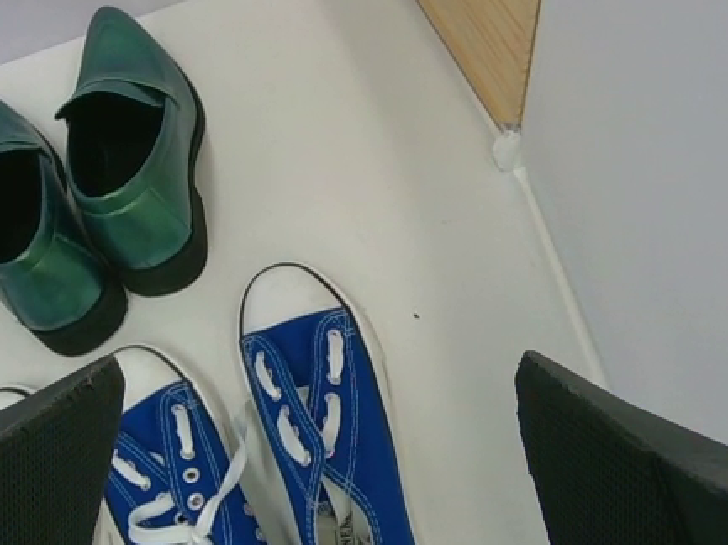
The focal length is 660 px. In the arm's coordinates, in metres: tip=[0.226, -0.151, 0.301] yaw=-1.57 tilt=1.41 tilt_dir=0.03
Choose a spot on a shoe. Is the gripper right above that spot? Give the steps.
Shoe: at (318, 387)
Spot straight below the gripper: (382, 538)
Gap right in the image ≈ -0.034 m
Gap up in the image ≈ 0.088 m
Image right, in the arm's axes = (cos(yaw), sin(yaw)) = (cos(-1.57), sin(-1.57)) = (0.001, -1.000)
Image up, in the arm's axes = (-sin(yaw), cos(yaw)) = (1.000, 0.001)
Move = gap right × image right + gap up × image up = -0.034 × (0.001, -1.000) + 0.088 × (1.000, 0.001) = (0.088, 0.034) m
Goal = tip + move = (0.226, -0.151) + (0.088, 0.034) = (0.314, -0.117) m
Length of the move = √(0.088² + 0.034²) = 0.094 m
Lined up (within 0.02 m)? 0.094 ≥ 0.02, so no
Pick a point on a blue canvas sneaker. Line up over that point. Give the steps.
Blue canvas sneaker: at (180, 510)
Spot straight below the gripper: (382, 538)
Gap right in the image ≈ -0.113 m
Gap up in the image ≈ 0.017 m
Image right, in the arm's axes = (cos(yaw), sin(yaw)) = (cos(-1.57), sin(-1.57)) = (0.001, -1.000)
Image up, in the arm's axes = (-sin(yaw), cos(yaw)) = (1.000, 0.001)
Move = gap right × image right + gap up × image up = -0.113 × (0.001, -1.000) + 0.017 × (1.000, 0.001) = (0.017, 0.113) m
Goal = tip + move = (0.226, -0.151) + (0.017, 0.113) = (0.243, -0.038) m
Length of the move = √(0.017² + 0.113²) = 0.114 m
Lined up to begin with (within 0.02 m)? 0.114 ≥ 0.02, so no
